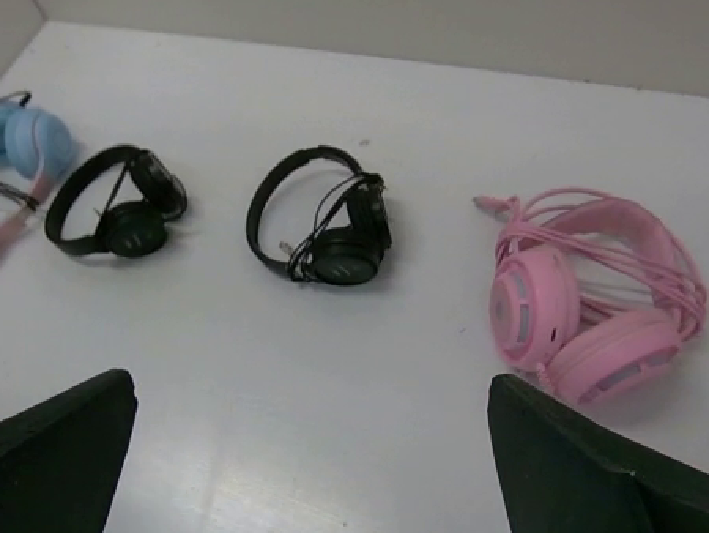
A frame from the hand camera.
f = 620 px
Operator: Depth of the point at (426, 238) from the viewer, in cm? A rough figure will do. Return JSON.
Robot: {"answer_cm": 66}
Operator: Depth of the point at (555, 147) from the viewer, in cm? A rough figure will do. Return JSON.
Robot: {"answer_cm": 70}
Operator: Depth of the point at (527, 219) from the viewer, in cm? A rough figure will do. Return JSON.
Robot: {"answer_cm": 59}
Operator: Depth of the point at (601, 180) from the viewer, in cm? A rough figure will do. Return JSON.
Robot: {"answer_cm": 67}
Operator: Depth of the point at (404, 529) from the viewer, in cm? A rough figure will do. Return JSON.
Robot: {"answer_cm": 51}
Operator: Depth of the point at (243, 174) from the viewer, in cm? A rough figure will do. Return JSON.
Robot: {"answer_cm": 74}
